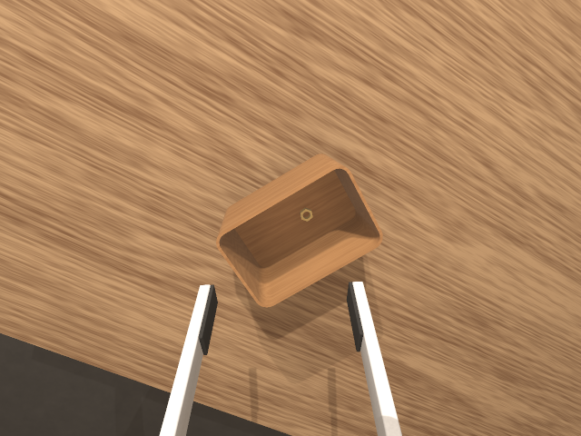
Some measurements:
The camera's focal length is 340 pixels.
[request] Between the nut at (306, 218) and the spot at (545, 361), what's the distance in centimetres? Digits only.
[reply] 31.4
[request] The nut at (306, 218) closer than 20 cm to the lens?
[reply] no
[request] Guess how far the bin at (291, 242) is from the lens. Measure in centimetres. Digits only.
[reply] 29.1
[request] What depth does the camera see the spot at (545, 361) at in centimetres? Digits only.
[reply] 36.2
[request] Quick one: depth of the spot at (565, 202) in centimetres? Digits only.
[reply] 30.7
[request] Give me the depth of the spot at (175, 358). Measure in centimetres. Digits only.
[reply] 31.9
[request] Any idea how far the spot at (270, 50) is from the bin at (291, 242) in centimetres? Digits only.
[reply] 15.2
